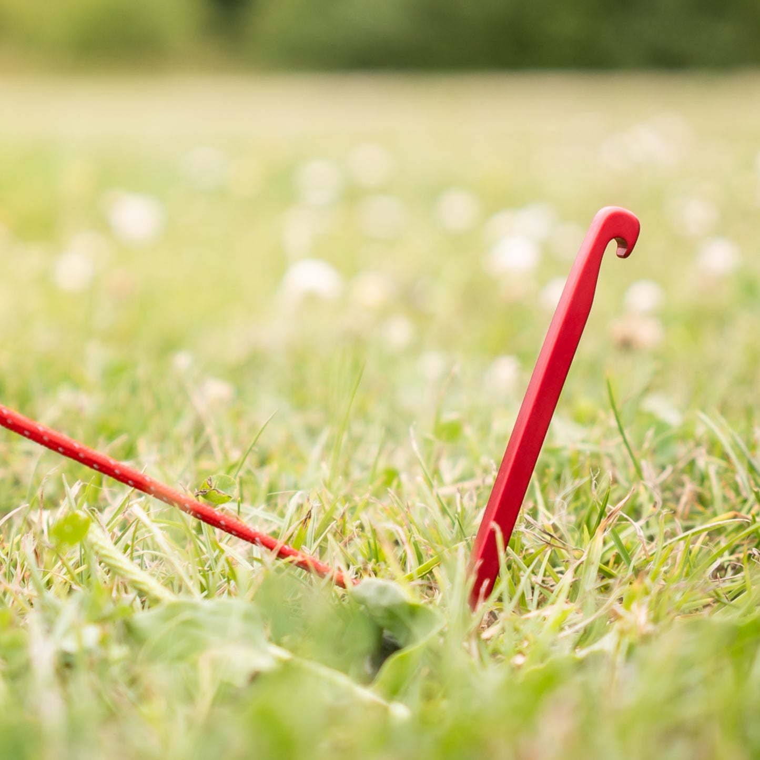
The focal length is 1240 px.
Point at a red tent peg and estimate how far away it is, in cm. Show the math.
Pixel: (546, 391)
Edges: (473, 604), (612, 206)
Apparent span = √((612 − 473)² + (604 − 206)²) = 422 px
Physical span ≈ 12.5 cm
Depth = focal length × physical span ÷ apparent span = 1240 × 12.5 ÷ 422 = 36.7 cm
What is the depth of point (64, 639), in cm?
34.5
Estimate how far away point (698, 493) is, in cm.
46.8
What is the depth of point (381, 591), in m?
0.359
